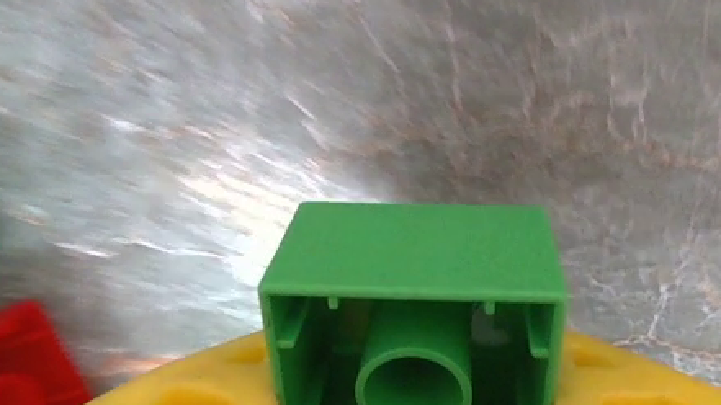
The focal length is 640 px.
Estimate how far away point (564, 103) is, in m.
0.12
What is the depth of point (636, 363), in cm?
7.9
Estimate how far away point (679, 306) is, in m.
0.13
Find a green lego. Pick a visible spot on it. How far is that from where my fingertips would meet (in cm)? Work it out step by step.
Where the fingertips would meet: pixel (429, 360), depth ~ 9.3 cm
Green lego: pixel (414, 317), depth ~ 7.7 cm
Ahead = object depth - fingertip depth = 7.7 - 9.3 = -1.6 cm
Right of the fingertips ~ -0.2 cm
Down from the fingertips ~ -1.1 cm
Straight-line distance = sqrt(ahead**2 + right**2 + down**2) = sqrt((-1.6)**2 + (-0.2)**2 + (-1.1)**2) = 2.0 cm
